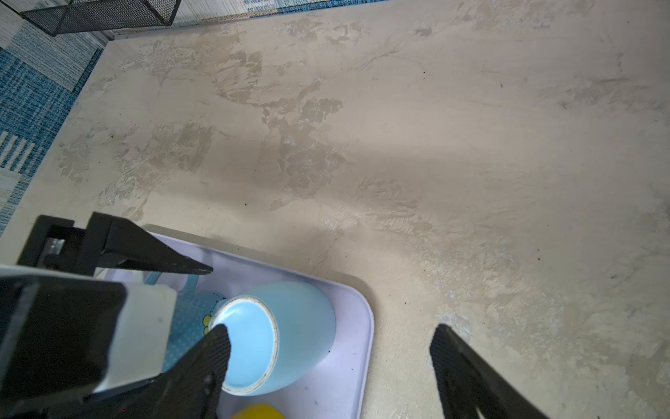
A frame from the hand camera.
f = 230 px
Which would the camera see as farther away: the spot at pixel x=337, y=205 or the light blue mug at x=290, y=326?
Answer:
spot at pixel x=337, y=205
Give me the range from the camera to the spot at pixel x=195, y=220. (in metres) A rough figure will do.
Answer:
0.34
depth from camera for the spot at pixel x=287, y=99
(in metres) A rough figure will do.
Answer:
0.37
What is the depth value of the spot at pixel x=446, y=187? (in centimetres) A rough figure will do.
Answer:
26
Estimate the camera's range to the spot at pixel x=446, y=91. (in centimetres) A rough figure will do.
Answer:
30
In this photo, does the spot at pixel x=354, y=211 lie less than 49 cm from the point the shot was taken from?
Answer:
Yes
